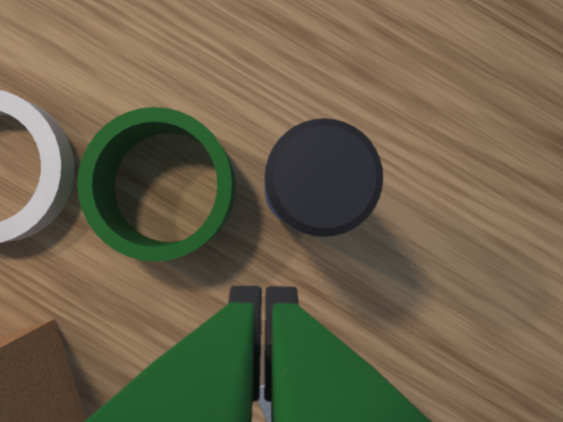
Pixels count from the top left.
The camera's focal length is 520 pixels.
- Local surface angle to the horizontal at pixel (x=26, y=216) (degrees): 0°
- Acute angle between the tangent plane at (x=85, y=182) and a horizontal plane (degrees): 0°
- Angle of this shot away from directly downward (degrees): 2°
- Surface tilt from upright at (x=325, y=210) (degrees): 90°
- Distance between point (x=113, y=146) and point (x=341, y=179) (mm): 166 mm
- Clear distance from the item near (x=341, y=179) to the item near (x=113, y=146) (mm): 20 mm
